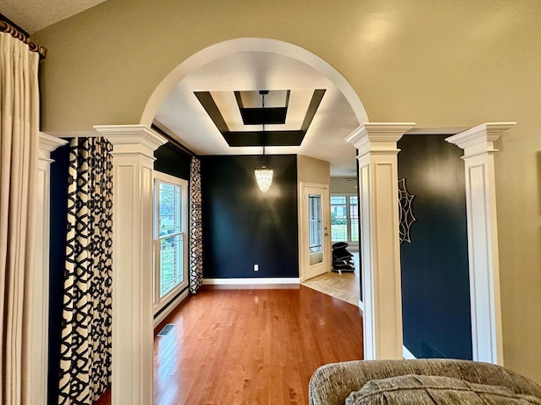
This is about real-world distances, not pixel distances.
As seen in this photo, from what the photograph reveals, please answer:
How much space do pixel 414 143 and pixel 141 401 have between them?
112 inches

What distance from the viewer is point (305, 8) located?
1.60 metres

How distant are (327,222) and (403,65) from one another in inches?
205

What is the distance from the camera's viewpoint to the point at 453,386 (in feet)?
2.61

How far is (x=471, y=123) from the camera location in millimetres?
1584

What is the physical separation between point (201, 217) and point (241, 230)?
893mm

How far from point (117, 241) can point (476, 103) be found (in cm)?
231

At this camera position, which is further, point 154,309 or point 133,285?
point 154,309

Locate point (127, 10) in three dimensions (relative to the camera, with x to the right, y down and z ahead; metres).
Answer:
(-0.89, -1.19, 1.62)

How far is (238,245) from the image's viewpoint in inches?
221

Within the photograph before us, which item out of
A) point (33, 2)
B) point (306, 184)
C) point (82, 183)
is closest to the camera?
point (33, 2)

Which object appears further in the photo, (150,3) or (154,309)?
(154,309)

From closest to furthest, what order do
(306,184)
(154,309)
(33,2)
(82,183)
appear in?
(33,2) < (82,183) < (154,309) < (306,184)

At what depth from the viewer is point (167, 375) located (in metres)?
2.46

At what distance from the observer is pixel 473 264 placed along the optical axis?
5.33 feet

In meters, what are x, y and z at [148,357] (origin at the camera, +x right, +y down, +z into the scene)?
(-0.75, 0.96, 1.61)

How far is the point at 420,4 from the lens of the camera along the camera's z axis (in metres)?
1.61

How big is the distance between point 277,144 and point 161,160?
6.75 ft

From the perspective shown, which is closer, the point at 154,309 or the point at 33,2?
the point at 33,2

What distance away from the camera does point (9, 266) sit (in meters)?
1.33

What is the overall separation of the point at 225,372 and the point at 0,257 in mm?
2019

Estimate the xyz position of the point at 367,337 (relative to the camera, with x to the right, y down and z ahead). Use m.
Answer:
(0.59, 0.82, 1.60)

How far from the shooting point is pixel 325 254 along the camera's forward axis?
648 centimetres
